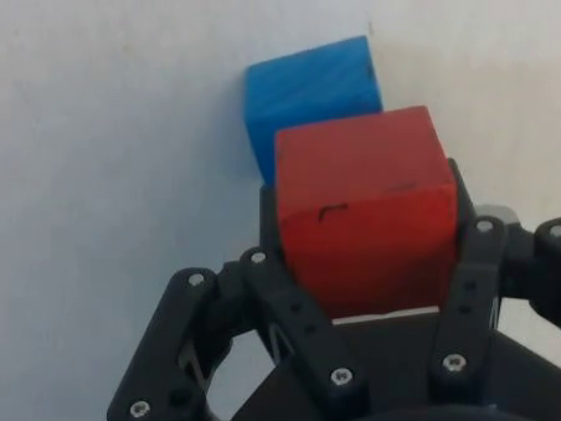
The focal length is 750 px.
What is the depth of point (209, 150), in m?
0.331
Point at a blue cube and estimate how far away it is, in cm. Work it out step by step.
Location: (328, 81)
Endpoints: (247, 129), (379, 93)
Apparent size = √((379 - 247)² + (129 - 93)²) = 137 px
True size ≈ 4.8 cm
Depth = focal length · true size / apparent size = 750 · 4.8 / 137 = 26.3 cm
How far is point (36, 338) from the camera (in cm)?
40.3
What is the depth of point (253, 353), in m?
0.405
